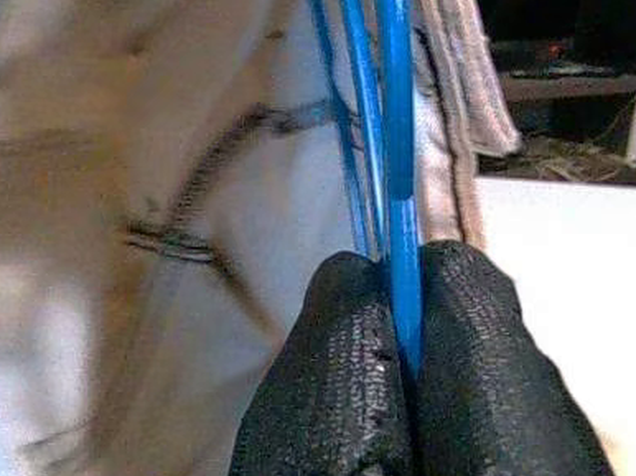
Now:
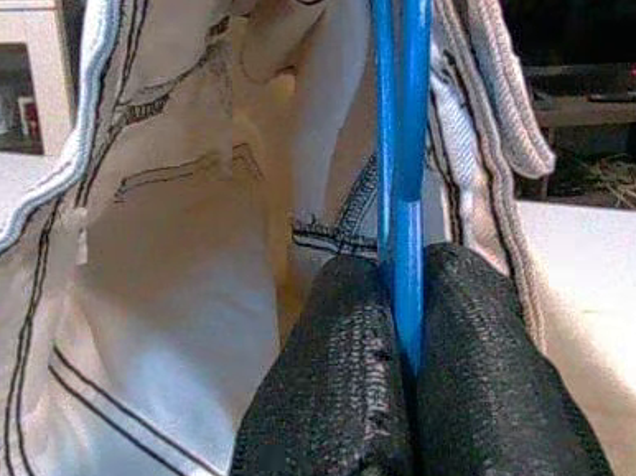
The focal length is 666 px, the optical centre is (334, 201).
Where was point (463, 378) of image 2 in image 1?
on the gripper
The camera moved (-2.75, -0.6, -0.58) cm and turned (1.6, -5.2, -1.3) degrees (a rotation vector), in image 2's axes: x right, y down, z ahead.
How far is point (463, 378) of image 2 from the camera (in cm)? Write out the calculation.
Same point in image 1: it moves with the camera, so can't triangulate
Depth ≈ 6.6 cm
